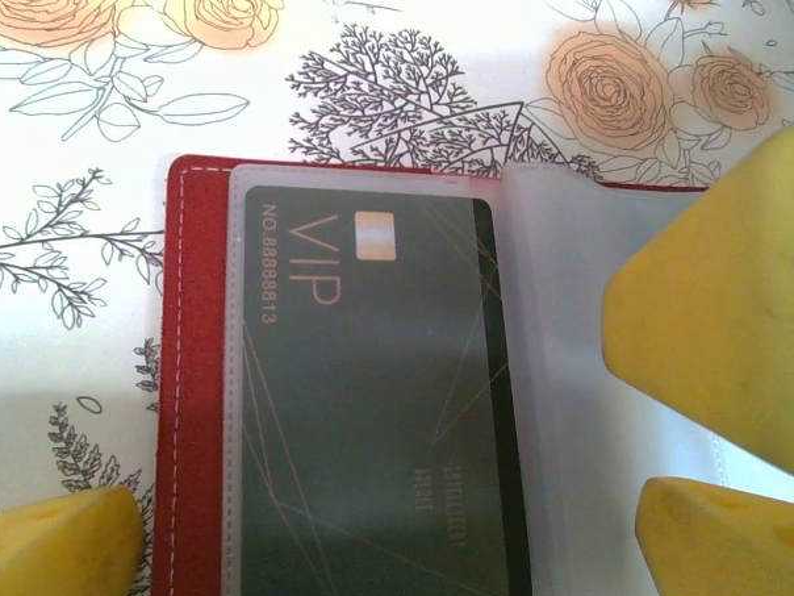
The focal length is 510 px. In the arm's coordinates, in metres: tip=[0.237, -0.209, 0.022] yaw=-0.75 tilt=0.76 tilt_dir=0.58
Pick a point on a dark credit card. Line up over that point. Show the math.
Dark credit card: at (373, 409)
Spot straight below the gripper: (384, 503)
Gap right in the picture ≈ -0.002 m
Gap up in the picture ≈ 0.017 m
Picture right, in the arm's axes = (cos(yaw), sin(yaw)) = (cos(-0.75), sin(-0.75)) = (0.732, -0.682)
Picture up, in the arm's axes = (-sin(yaw), cos(yaw)) = (0.682, 0.732)
Move = gap right * picture right + gap up * picture up = -0.002 * (0.732, -0.682) + 0.017 * (0.682, 0.732) = (0.010, 0.014) m
New position = tip + move = (0.237, -0.209) + (0.010, 0.014) = (0.247, -0.195) m
Distance to move = sqrt(0.010^2 + 0.014^2) = 0.017 m
Lined up already (within 0.02 m)? 0.017 < 0.02, so yes
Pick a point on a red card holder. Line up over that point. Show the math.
Red card holder: at (196, 396)
Spot straight below the gripper: (384, 503)
Gap right in the picture ≈ -0.036 m
Gap up in the picture ≈ 0.020 m
Picture right, in the arm's axes = (cos(yaw), sin(yaw)) = (cos(-0.75), sin(-0.75)) = (0.732, -0.682)
Picture up, in the arm's axes = (-sin(yaw), cos(yaw)) = (0.682, 0.732)
Move = gap right * picture right + gap up * picture up = -0.036 * (0.732, -0.682) + 0.020 * (0.682, 0.732) = (-0.013, 0.039) m
New position = tip + move = (0.237, -0.209) + (-0.013, 0.039) = (0.224, -0.170) m
Distance to move = sqrt((-0.013)^2 + 0.039^2) = 0.041 m
Lined up already (within 0.02 m)? 0.041 >= 0.02, so no
